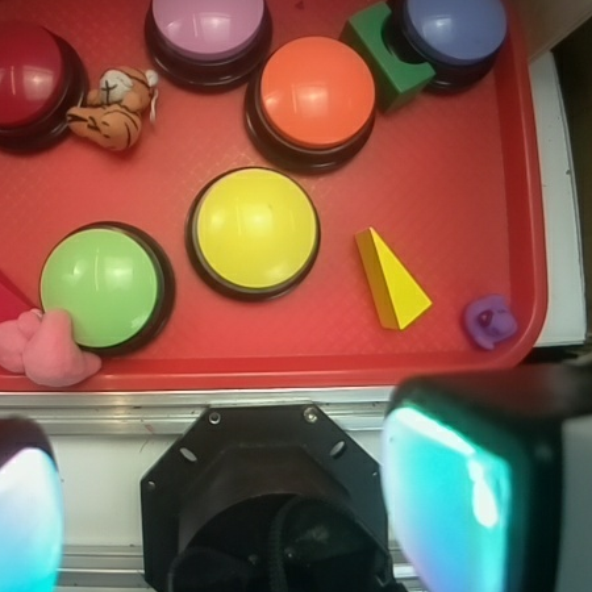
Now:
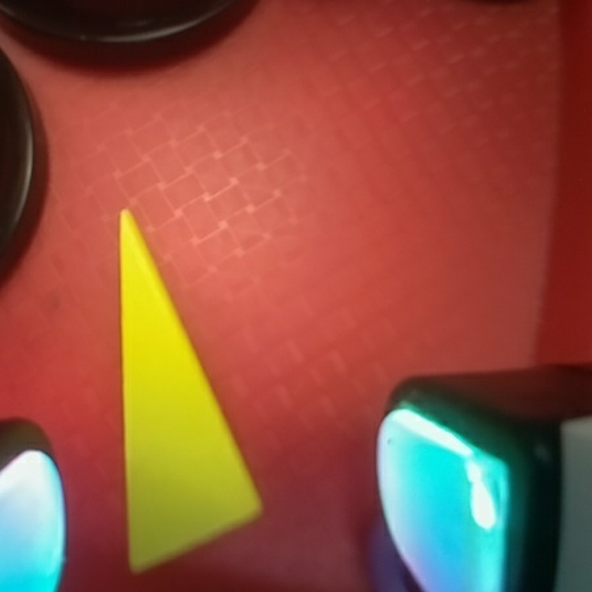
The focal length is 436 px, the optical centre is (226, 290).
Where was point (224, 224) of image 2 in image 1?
[391, 229]
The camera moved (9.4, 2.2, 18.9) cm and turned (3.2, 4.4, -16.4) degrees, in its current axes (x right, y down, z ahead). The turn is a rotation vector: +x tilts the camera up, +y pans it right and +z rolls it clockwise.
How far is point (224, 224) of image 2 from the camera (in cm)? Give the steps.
Same point in image 1: (391, 229)
Lens distortion: small
With the camera's turn undone = (391, 229) rotated by (-3.2, -4.4, 16.4) degrees = (360, 297)
Shift in x = 360 − 224 = 136 px
Pixels from centre = 360 − 226 = 134 px
Depth = (focal length × move right − pixels from centre × move ahead) ÷ shift = (436 × 9.4 − 134 × 18.9) ÷ 136 = (4098.4 − 2532.6) ÷ 136 = 1565.8 ÷ 136 = 11.5 cm
